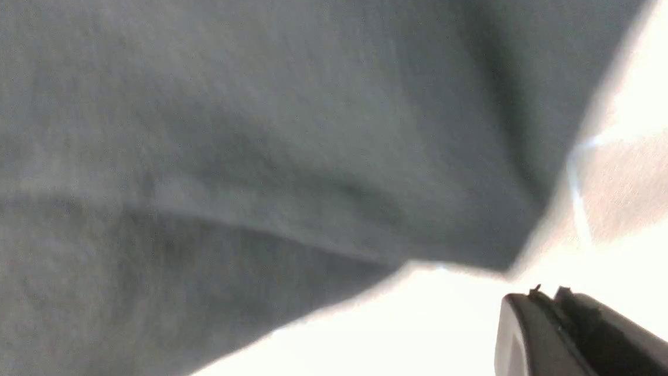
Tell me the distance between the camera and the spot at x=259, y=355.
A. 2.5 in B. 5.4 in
B
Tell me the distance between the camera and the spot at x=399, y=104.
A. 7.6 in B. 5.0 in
B
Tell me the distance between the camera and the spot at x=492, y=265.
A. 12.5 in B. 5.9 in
B
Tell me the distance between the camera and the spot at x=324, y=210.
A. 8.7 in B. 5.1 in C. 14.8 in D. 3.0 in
B
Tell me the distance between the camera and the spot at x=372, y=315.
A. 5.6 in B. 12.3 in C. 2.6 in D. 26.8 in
A
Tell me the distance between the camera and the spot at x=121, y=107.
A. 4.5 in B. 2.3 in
A
